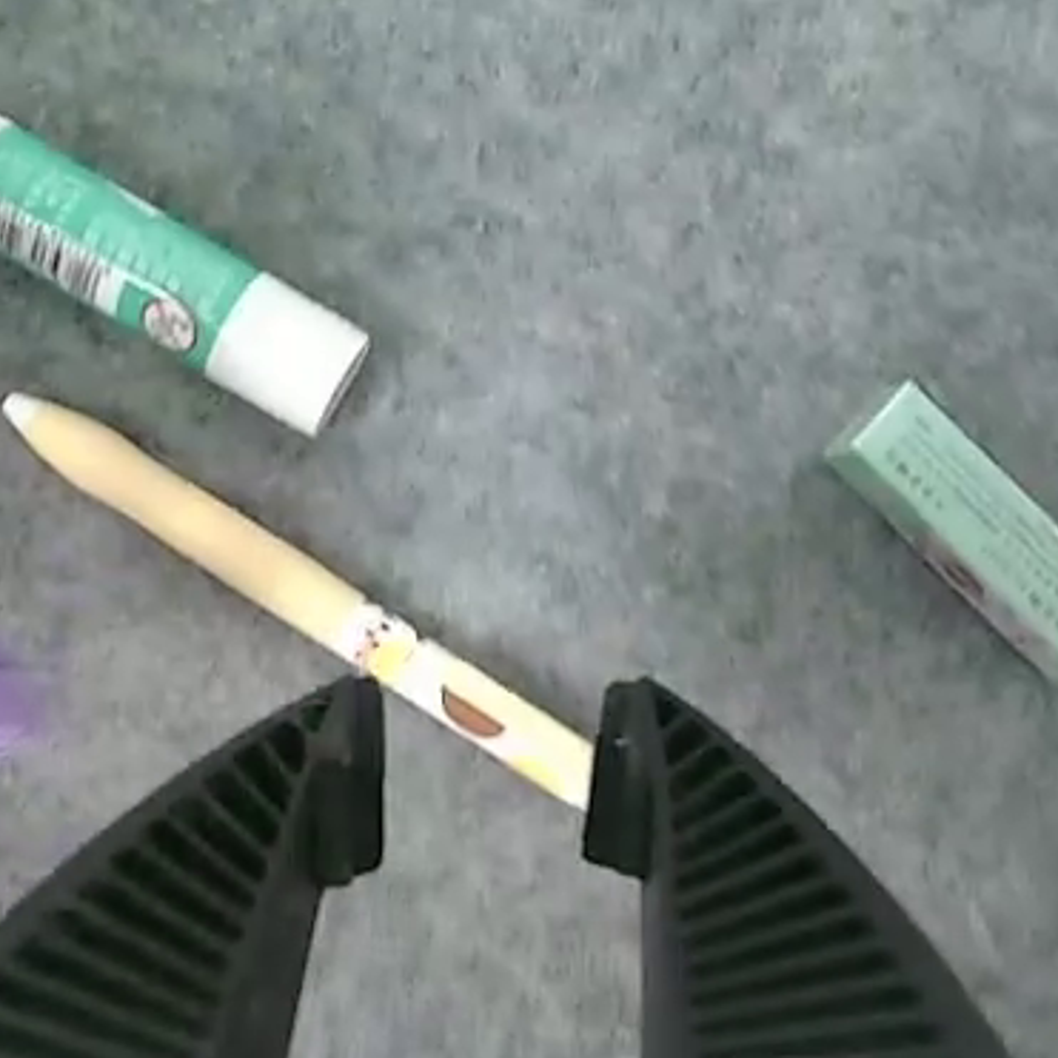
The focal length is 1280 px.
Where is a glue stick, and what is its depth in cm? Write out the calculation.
Location: (121, 258)
Edges: (94, 310), (155, 206)
Span in pixels = √((155 - 94)² + (310 - 206)²) = 121 px
Real span ≈ 2.0 cm
Depth = focal length · real span / span in pixels = 1280 · 2.0 / 121 = 21.2 cm
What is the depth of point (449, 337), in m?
0.23
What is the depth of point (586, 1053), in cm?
22.3
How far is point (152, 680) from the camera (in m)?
0.22
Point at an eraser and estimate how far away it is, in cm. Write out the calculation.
Location: (976, 534)
Edges: (945, 583), (1032, 496)
Span in pixels = √((1032 - 945)² + (583 - 496)²) = 123 px
Real span ≈ 2.2 cm
Depth = focal length · real span / span in pixels = 1280 · 2.2 / 123 = 22.9 cm
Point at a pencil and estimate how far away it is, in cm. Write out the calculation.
Location: (280, 583)
Edges: (282, 620), (320, 563)
Span in pixels = √((320 - 282)² + (620 - 563)²) = 69 px
Real span ≈ 1.2 cm
Depth = focal length · real span / span in pixels = 1280 · 1.2 / 69 = 22.3 cm
